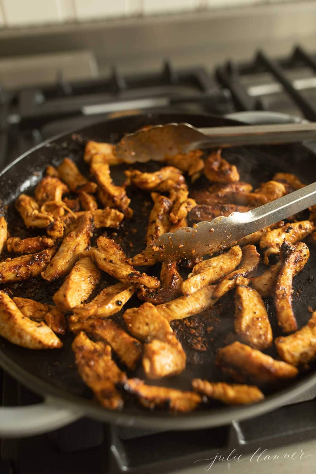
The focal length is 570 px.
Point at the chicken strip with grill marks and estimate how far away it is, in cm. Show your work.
Pixel: (252, 365)
Endpoints: (217, 356), (295, 376)
Span in pixels = sqrt((295 - 217)^2 + (376 - 356)^2) = 81 px
Physical span ≈ 5.4 cm
Distance from the camera = focal length * physical span / span in pixels = 570 * 5.4 / 81 = 38.0 cm
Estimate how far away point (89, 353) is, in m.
0.398
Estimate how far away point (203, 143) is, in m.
0.555
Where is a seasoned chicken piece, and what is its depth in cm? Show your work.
Pixel: (286, 285)
Endpoints: (282, 331), (291, 244)
Span in pixels = sqrt((291 - 282)^2 + (331 - 244)^2) = 87 px
Physical span ≈ 6.6 cm
Distance from the camera = focal length * physical span / span in pixels = 570 * 6.6 / 87 = 43.2 cm
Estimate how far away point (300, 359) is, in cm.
40.0
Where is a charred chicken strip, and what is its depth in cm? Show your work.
Pixel: (99, 369)
Endpoints: (79, 334), (119, 407)
Span in pixels = sqrt((119 - 79)^2 + (407 - 334)^2) = 83 px
Physical span ≈ 5.7 cm
Distance from the camera = focal length * physical span / span in pixels = 570 * 5.7 / 83 = 39.1 cm
